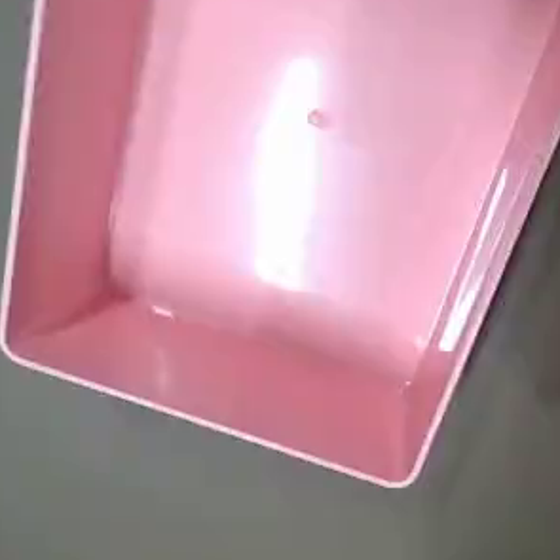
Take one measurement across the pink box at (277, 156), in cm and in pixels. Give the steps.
True size: about 24.3 cm
Opposite edges: (23, 129), (538, 184)
Size in pixels = sqrt((538 - 23)^2 + (184 - 129)^2) = 518 px
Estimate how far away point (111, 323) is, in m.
0.455
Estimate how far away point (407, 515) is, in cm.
53.6
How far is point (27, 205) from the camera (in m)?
0.365
